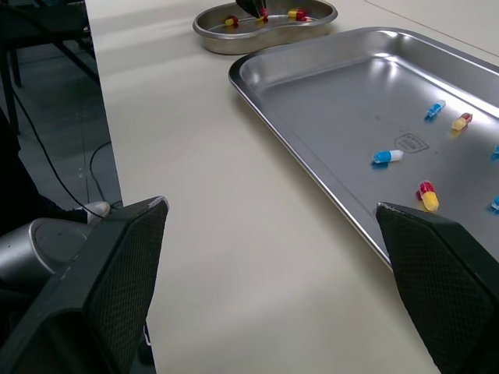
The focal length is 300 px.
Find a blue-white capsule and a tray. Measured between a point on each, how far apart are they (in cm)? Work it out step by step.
Blue-white capsule: pixel (387, 156), depth ≈ 21.1 cm
Tray: pixel (253, 35), depth ≈ 33.6 cm
Difference in the image plane ≈ 17.5 cm
Depth difference = 33.6 - 21.1 = 12.5 cm
Distance = √(difference in the image plane² + depth difference²) = √(17.5² + 12.5²) = 21.5 cm
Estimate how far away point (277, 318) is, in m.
0.143
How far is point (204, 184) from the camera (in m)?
0.208
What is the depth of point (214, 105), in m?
0.277
